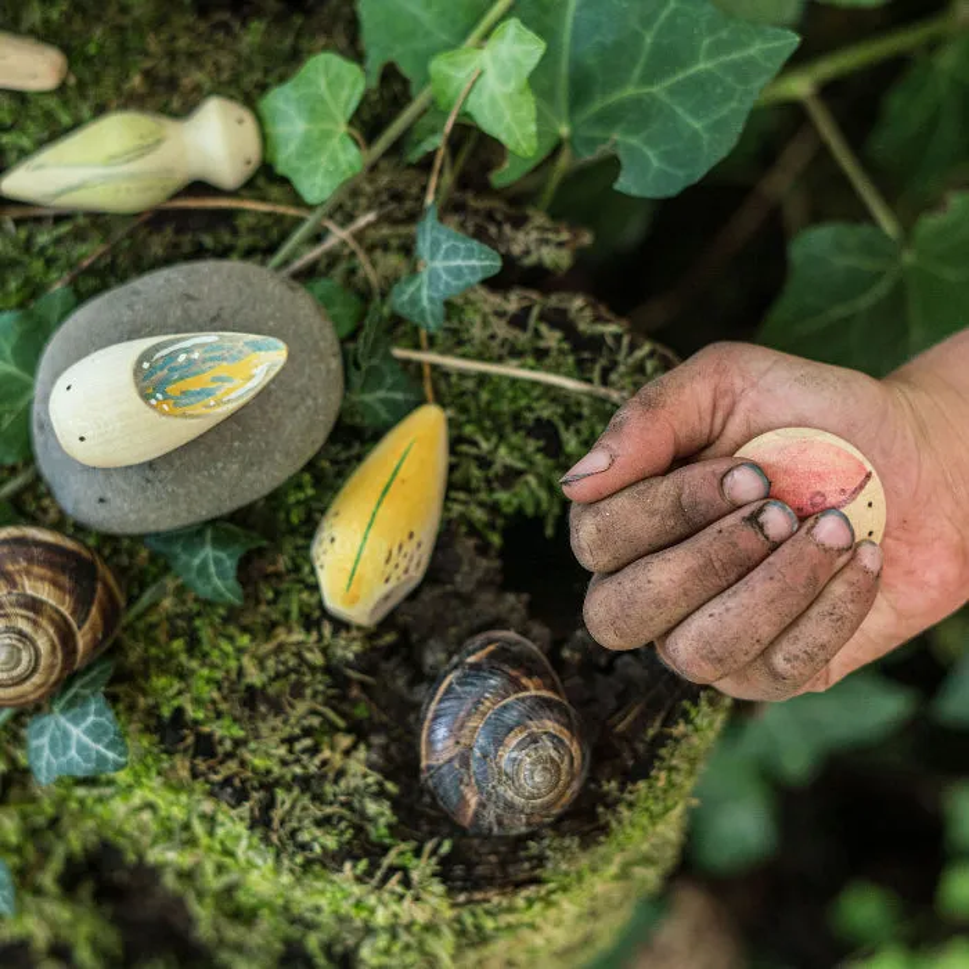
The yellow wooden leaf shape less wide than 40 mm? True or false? True
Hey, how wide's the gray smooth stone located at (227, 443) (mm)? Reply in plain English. The physical width of the gray smooth stone located at (227, 443) comes out to 52 mm.
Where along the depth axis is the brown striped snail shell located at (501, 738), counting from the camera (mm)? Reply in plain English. From the lens, the brown striped snail shell located at (501, 738) is about 291 mm away.
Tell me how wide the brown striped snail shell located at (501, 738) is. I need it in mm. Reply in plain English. The physical width of the brown striped snail shell located at (501, 738) comes out to 32 mm.
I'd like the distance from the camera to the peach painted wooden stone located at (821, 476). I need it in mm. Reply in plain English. The peach painted wooden stone located at (821, 476) lies at roughly 272 mm from the camera.
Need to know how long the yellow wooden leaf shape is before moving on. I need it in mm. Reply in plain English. Lengthwise, the yellow wooden leaf shape comes in at around 48 mm.
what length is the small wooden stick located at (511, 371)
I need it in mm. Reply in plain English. Tip to tip, the small wooden stick located at (511, 371) measures about 52 mm.
